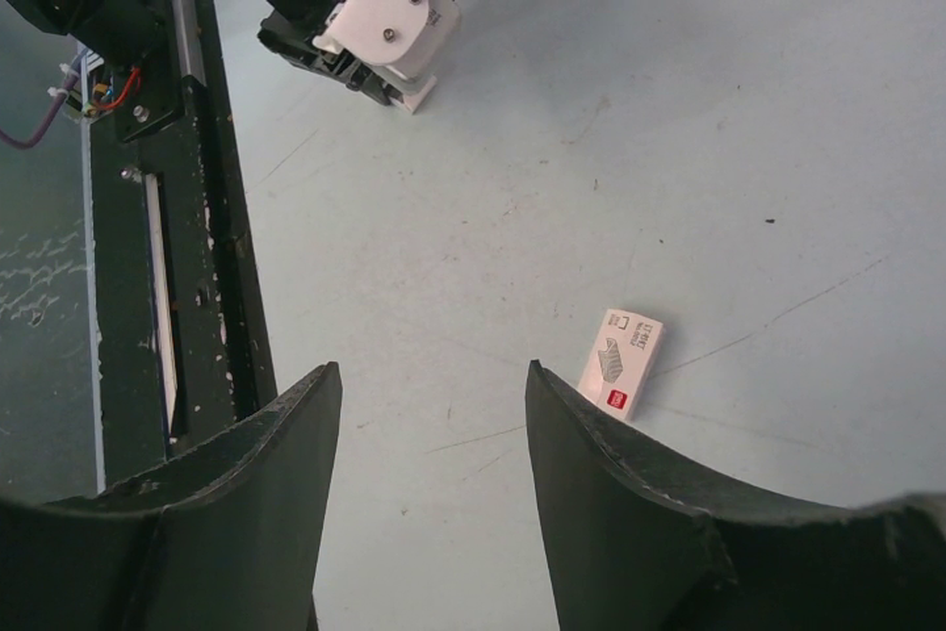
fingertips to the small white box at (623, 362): 0.175 m.
